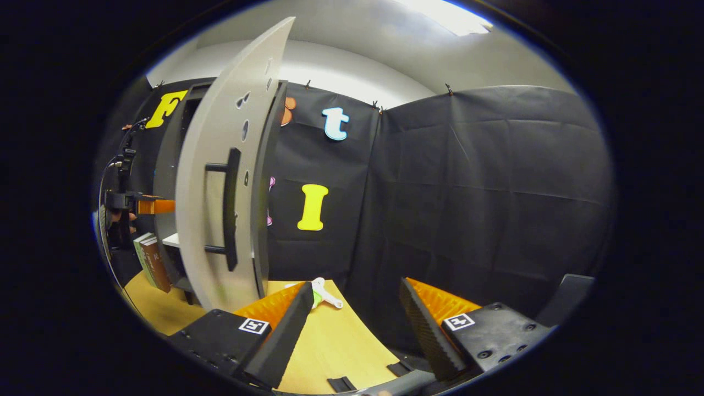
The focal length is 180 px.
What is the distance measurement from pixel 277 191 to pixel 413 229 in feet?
2.340

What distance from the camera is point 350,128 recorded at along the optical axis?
1.014 m

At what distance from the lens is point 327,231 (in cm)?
103.0

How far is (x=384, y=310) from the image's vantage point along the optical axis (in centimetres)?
87.2

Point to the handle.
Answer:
(230, 209)

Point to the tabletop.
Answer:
[341,346]

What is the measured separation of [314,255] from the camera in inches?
39.63

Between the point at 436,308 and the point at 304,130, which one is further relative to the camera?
the point at 304,130

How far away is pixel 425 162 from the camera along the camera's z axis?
787 millimetres

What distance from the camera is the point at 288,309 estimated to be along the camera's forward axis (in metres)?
0.093

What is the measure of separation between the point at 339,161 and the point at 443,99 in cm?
72.4

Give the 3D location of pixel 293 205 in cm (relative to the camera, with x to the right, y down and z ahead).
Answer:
(-31.7, 1.9, 90.6)

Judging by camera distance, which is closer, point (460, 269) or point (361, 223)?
point (460, 269)

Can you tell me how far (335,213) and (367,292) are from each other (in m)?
0.622

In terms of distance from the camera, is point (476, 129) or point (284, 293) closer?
point (284, 293)

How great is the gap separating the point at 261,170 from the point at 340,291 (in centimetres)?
112.0

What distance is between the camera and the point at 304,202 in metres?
0.936

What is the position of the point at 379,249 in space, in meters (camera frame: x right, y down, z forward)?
(0.151, 0.305, 0.966)

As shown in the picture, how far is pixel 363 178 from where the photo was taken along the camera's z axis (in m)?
1.107
